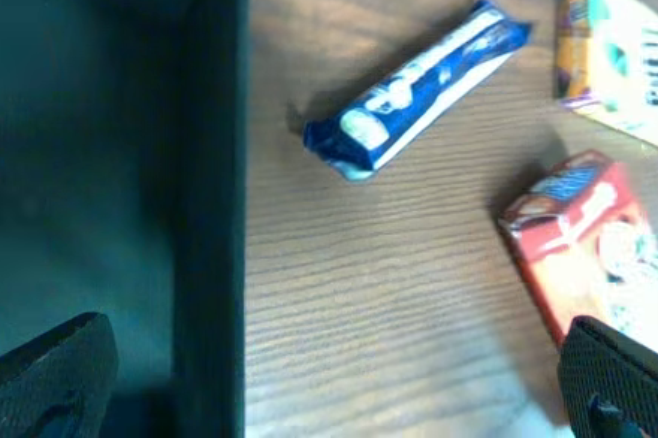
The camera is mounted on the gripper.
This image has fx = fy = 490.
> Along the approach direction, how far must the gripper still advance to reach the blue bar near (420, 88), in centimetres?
14.0
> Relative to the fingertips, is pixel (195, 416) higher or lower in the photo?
lower
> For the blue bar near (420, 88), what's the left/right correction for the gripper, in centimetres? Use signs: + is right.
3.9
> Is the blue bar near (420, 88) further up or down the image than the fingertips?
up
